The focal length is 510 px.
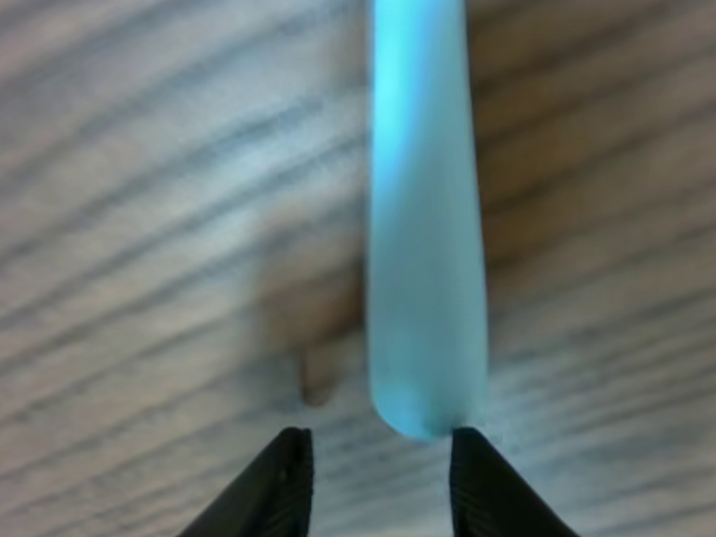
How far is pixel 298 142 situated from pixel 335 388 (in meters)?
0.05

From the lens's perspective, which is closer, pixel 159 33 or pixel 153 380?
pixel 159 33

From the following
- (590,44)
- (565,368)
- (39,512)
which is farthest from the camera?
(39,512)

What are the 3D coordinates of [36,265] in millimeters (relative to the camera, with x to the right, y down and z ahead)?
(-61, -1, 97)

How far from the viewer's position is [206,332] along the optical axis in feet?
0.33

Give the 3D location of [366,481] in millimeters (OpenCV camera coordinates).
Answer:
(2, 47, 111)

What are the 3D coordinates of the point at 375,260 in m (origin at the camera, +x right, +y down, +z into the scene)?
(0.003, -0.001, 0.089)

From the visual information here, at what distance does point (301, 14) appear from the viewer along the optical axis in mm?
78

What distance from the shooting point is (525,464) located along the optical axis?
106mm

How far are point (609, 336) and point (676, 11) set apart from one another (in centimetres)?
5.6

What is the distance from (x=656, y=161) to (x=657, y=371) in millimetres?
41

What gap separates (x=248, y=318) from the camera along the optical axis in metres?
0.10

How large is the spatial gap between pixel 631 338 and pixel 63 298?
0.359 feet

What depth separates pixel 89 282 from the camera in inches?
3.84

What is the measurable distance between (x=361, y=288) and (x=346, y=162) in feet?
0.08

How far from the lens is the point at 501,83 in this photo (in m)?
0.08

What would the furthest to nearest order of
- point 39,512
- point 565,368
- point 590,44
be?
point 39,512 → point 565,368 → point 590,44

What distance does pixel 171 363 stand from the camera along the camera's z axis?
0.338ft

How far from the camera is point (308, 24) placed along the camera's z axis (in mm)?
78

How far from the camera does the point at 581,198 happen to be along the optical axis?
0.278 feet

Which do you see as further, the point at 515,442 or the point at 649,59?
the point at 515,442

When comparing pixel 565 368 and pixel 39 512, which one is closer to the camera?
pixel 565 368

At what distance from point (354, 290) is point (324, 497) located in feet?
0.17
